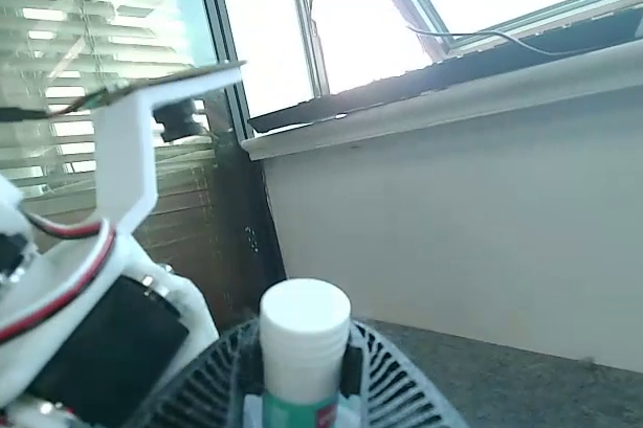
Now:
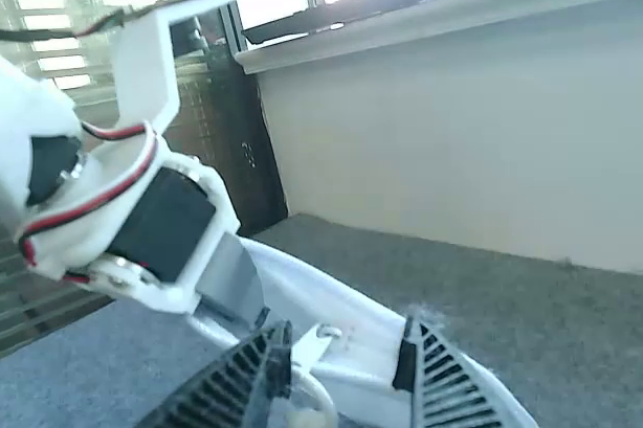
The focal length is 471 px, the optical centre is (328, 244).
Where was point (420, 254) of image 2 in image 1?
[428, 348]
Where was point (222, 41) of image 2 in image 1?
[229, 129]
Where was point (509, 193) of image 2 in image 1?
[522, 284]
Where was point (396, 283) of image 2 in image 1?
hidden
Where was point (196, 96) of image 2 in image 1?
[202, 181]
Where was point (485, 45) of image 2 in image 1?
[489, 135]
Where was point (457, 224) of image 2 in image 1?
[467, 315]
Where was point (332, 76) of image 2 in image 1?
[336, 163]
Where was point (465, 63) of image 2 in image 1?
[470, 152]
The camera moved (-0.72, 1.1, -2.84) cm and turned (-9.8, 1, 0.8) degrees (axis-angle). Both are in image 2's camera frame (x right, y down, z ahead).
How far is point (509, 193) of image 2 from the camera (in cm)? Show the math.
Match in image 1: (522, 284)
Lens distortion: small
With the camera's turn undone = (522, 284) rotated by (9.8, -1, -0.8) degrees = (513, 201)
Shift in y = 201 − 193 = 8 px, too small to triangulate
Depth by eye ≈ 49.7 cm
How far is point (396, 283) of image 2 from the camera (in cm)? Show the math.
Match in image 1: hidden, so can't triangulate
Depth by eye ≈ 50.9 cm
